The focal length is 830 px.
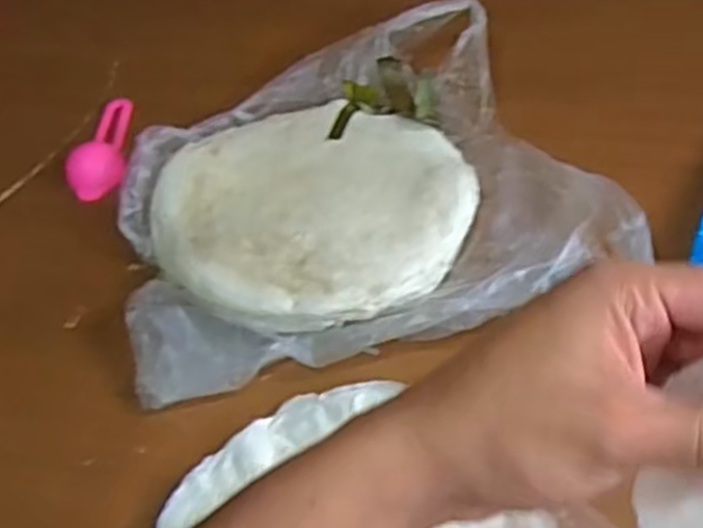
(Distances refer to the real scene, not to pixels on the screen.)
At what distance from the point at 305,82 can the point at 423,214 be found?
7.10 inches

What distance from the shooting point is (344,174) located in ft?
1.877

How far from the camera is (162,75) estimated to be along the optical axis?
74.0 centimetres

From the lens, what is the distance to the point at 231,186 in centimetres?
57.3

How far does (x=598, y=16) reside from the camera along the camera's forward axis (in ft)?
2.282

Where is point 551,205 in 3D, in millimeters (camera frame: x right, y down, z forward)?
(128, -38, 523)

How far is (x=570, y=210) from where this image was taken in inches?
20.27

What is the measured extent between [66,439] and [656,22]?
1.805 ft

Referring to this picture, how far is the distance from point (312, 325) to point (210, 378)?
67 mm

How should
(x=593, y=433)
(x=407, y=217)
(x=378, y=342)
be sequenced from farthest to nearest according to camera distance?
(x=407, y=217), (x=378, y=342), (x=593, y=433)

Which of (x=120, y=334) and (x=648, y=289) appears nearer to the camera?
(x=648, y=289)

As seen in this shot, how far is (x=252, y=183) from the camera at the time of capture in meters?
0.571

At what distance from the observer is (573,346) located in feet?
0.860

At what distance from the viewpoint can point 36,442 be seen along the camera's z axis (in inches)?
19.41

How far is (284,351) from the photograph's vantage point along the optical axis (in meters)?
0.495

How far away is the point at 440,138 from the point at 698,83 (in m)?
0.210

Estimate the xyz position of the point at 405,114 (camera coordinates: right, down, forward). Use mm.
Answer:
(40, -110, 611)

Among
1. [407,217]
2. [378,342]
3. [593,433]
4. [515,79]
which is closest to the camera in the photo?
[593,433]

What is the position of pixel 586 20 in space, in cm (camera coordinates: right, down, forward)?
(20.0, -20.8, 69.6)

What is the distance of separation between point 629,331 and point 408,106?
14.99 inches

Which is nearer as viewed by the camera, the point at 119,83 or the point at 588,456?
the point at 588,456

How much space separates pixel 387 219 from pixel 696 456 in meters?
0.314
